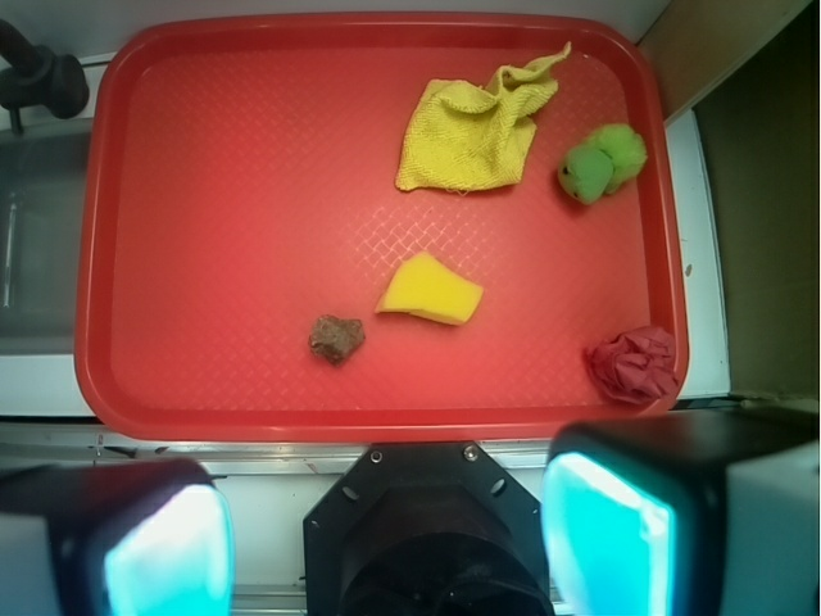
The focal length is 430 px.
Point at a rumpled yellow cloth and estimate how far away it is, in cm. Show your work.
Position in the image: (475, 127)
Opposite edges: (424, 91), (534, 136)
Apparent span = sqrt((534 - 424)^2 + (136 - 91)^2) = 119 px
True span: about 8.4 cm
Distance = focal length * true span / apparent span = 430 * 8.4 / 119 = 30.4 cm
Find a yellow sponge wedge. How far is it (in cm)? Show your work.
Position in the image: (430, 290)
Opposite edges: (393, 278), (468, 319)
Apparent span = sqrt((468 - 393)^2 + (319 - 278)^2) = 85 px
True span: about 5.4 cm
Distance = focal length * true span / apparent span = 430 * 5.4 / 85 = 27.3 cm
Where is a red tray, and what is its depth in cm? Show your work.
Position in the image: (232, 193)
Opposite edges: (82, 228), (675, 228)
Apparent span = 675 - 82 = 593 px
True span: about 41.1 cm
Distance = focal length * true span / apparent span = 430 * 41.1 / 593 = 29.8 cm
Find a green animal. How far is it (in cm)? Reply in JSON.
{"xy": [603, 163], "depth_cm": 27.2}
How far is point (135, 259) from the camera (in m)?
0.289
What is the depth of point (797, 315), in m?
0.245
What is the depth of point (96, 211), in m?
0.279
